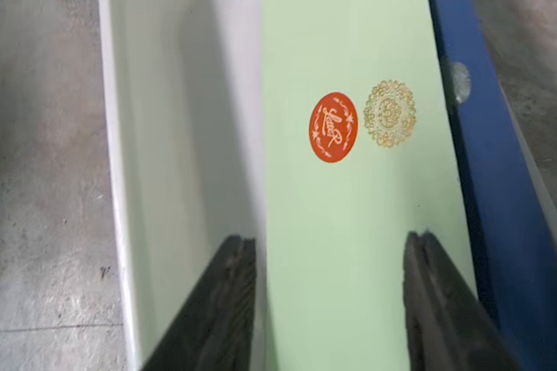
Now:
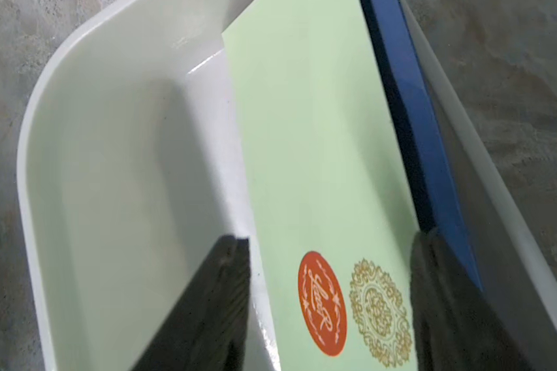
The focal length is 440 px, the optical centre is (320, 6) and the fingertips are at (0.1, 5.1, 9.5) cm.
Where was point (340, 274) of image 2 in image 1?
[357, 101]
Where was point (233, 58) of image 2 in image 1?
out of view
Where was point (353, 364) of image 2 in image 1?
[355, 162]
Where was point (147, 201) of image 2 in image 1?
[165, 70]
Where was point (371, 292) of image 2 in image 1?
[386, 101]
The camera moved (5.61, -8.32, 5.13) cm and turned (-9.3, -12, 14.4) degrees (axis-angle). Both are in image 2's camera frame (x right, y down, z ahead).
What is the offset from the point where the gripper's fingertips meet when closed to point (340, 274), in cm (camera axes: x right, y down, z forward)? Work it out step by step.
Match in image 1: (357, 101)
Lens distortion: small
With the camera's turn undone = (357, 101) rotated by (9.3, 12, -14.4) degrees = (465, 7)
Shift in y = 7 − 274 = -267 px
Pixels from centre = 7 − 6 = 1 px
Depth = (focal length × move down − pixels from centre × move ahead) ÷ shift = (440 × (-8.32) − 1 × 5.13) ÷ (-267) = (-3660.8 − 5.13) ÷ (-267) = -3665.93 ÷ (-267) = 13.7 cm
Right of the camera ≈ 0.6 cm
Down from the camera ≈ 7.8 cm
From the fingertips = (right, down, depth) − fingertips = (0.6, 7.8, 13.7) − (0.1, 5.1, 9.5) = (0.5, 2.7, 4.2) cm
Between the fingers? no
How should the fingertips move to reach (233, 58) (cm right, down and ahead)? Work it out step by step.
Match in image 1: out of view, so can't triangulate
Estimated depth ≈ 19.2 cm
Right of the camera ≈ -3.8 cm
Down from the camera ≈ 2.1 cm
From the fingertips = (right, down, depth) − fingertips = (-3.8, 2.1, 19.2) − (0.1, 5.1, 9.5) = (-3.9, -3.0, 9.7) cm
Between the fingers? no
